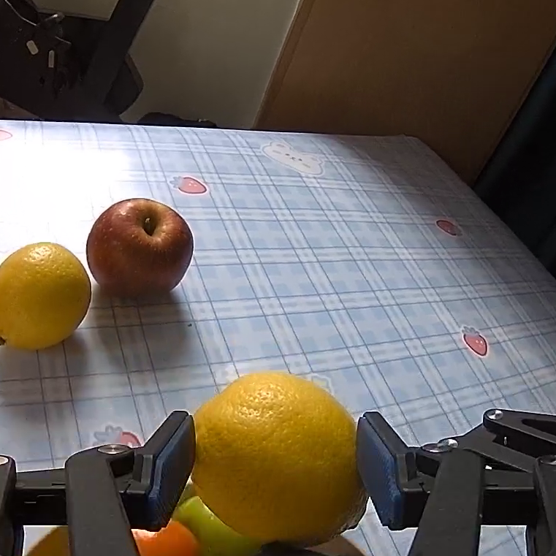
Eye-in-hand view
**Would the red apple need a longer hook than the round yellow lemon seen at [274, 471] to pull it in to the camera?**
Yes.

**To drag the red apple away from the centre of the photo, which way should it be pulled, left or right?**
Left.

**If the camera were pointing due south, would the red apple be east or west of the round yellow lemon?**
East.

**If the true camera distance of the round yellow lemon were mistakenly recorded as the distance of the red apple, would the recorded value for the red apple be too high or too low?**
Too low.

